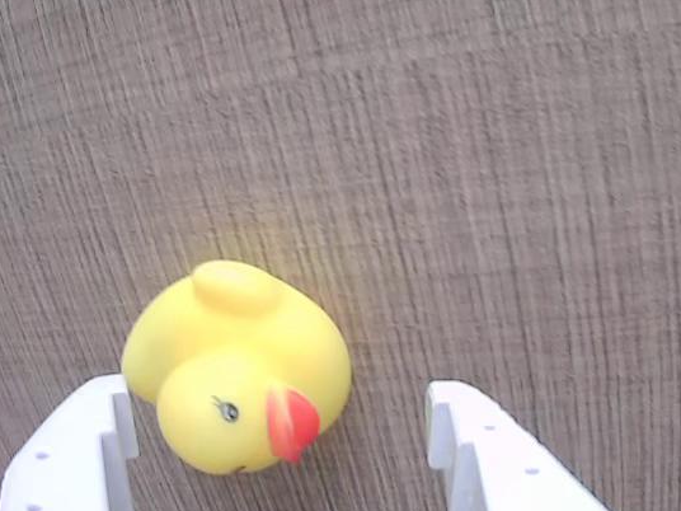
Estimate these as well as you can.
**Question:** What's the distance to the duck seen at (236,369) from the camera position? Answer in cm. Roughly is fine. Leave out the unit.
**Answer:** 10

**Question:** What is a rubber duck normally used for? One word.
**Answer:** Play

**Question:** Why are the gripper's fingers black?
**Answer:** The gripper's fingers are white, not black.

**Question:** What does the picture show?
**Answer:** A yellow toy with a red bill sits on a brownish-grey, wood-look surface between two white gripper fingers.

